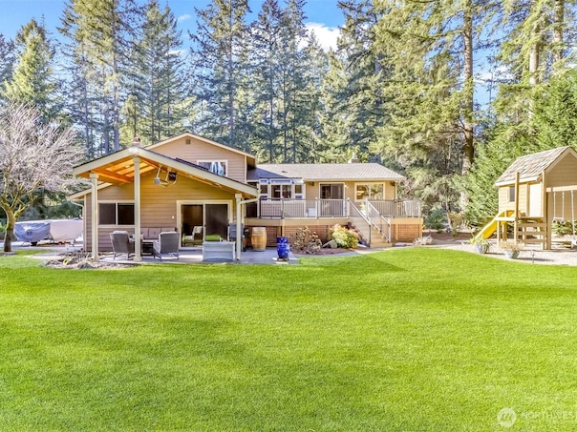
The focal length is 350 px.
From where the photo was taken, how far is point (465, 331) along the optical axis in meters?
4.41

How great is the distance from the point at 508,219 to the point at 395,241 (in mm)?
4581

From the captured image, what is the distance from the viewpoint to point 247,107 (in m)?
32.4

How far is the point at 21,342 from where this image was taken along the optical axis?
3961 mm

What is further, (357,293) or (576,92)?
(576,92)

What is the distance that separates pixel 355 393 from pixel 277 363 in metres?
0.87

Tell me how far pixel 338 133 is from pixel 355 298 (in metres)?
25.6

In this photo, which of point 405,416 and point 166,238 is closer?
point 405,416

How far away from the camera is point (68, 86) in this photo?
93.1ft

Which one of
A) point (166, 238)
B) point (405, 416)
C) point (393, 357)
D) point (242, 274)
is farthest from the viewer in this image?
point (166, 238)

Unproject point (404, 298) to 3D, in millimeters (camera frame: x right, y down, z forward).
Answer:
(2005, 1437, 6128)

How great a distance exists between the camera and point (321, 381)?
122 inches

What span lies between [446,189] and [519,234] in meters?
11.5

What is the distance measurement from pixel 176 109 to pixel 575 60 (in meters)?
28.0

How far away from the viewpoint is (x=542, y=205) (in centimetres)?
1136

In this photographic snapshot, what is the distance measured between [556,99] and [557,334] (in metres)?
14.1

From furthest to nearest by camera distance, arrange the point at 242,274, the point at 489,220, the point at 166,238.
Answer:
1. the point at 489,220
2. the point at 166,238
3. the point at 242,274

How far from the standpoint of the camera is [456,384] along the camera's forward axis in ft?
9.99

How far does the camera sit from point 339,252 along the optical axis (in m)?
12.8

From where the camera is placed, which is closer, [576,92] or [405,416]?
[405,416]

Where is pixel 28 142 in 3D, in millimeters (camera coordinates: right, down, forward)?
(-12237, -3456, 16459)

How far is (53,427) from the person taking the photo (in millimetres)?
2425

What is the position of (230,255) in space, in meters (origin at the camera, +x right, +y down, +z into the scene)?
(-1.74, 1.18, 10.59)
